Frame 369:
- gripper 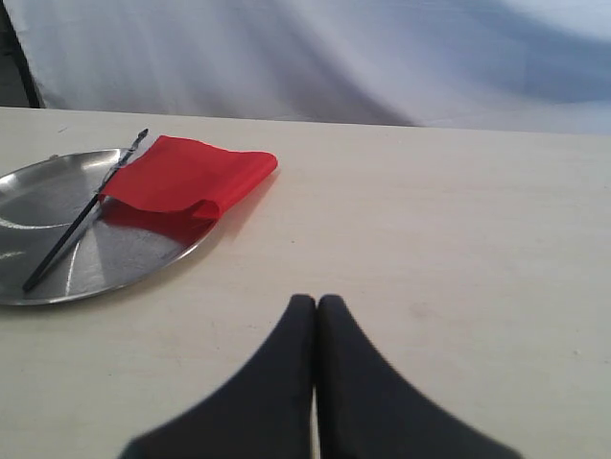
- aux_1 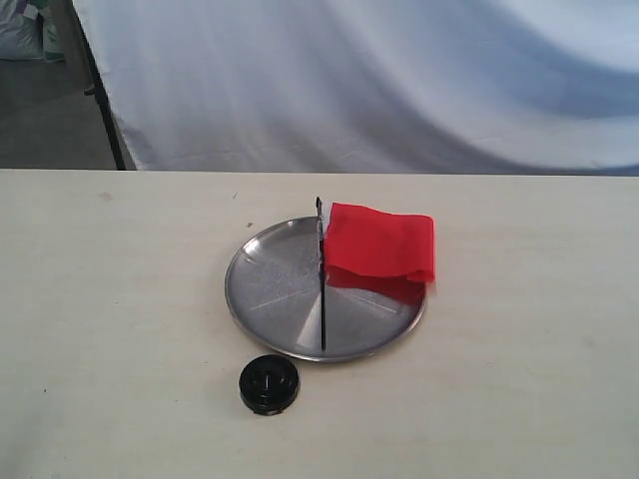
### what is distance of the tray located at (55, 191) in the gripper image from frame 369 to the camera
around 0.507 meters

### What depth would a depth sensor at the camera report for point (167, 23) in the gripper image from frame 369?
around 1.066 meters

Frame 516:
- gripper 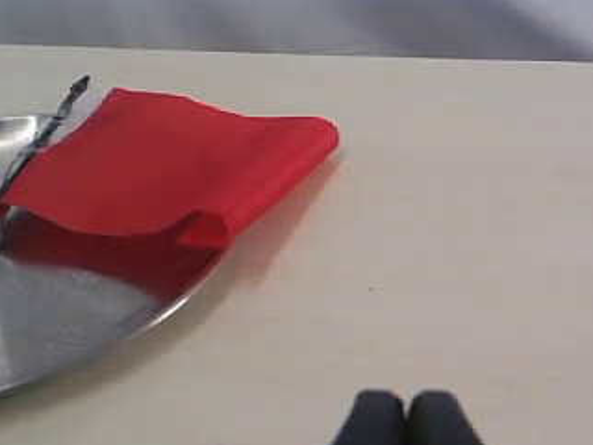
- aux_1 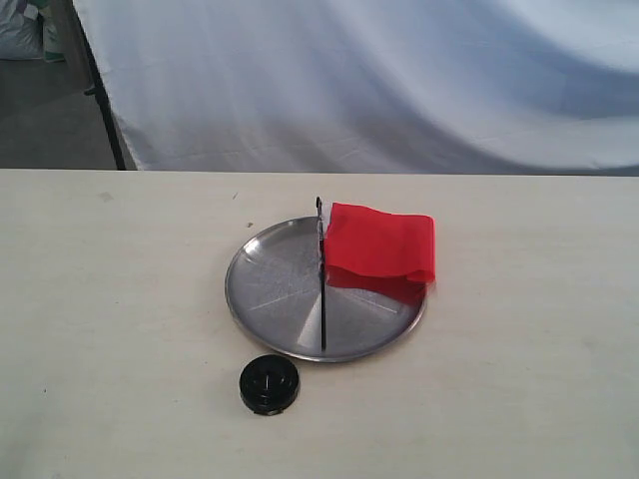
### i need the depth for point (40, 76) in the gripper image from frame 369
around 1.159 meters

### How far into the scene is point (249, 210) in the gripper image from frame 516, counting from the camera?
around 0.455 meters

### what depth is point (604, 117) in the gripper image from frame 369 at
around 1.102 meters

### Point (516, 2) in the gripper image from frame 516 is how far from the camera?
around 1.094 meters

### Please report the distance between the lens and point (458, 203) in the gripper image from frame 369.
around 0.498 meters

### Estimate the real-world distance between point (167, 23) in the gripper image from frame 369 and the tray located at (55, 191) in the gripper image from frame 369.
around 0.705 meters

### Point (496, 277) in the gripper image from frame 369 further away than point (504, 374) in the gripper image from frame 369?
yep

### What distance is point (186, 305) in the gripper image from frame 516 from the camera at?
around 0.441 meters

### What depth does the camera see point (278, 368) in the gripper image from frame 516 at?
around 0.398 meters

